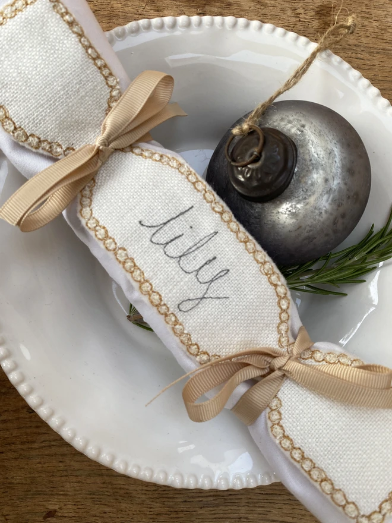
[request] How far is the ornament hanging loop at (299,72) from where the picture was taken? Answer in centimetres. Just the number.
[reply] 27.1
[request] How far is the mercury glass ornament at (294,179) from where the picture was taken? Answer in centimetres. Just the number.
[reply] 26.9
[request] How far is the spot at pixel (189,51) from where the picture was taken? Answer in centimetres. Just the number.
[reply] 31.5
[request] How far is the spot at pixel (99,180) from where the picture was taken? Answer in centimetres. Just the number.
[reply] 26.8
[request] How far is the spot at pixel (385,122) from where the picture was taken? Answer in centimetres. Just the number.
[reply] 30.7
[request] How far is the spot at pixel (288,62) from where the picture was taken? Answer in centimetres. Just the number.
[reply] 31.4
[request] Please determine how far apart the mercury glass ornament at (294,179) and the ornament hanging loop at (299,72) are. Answer in centimetres. Just the number.
[reply] 5.2
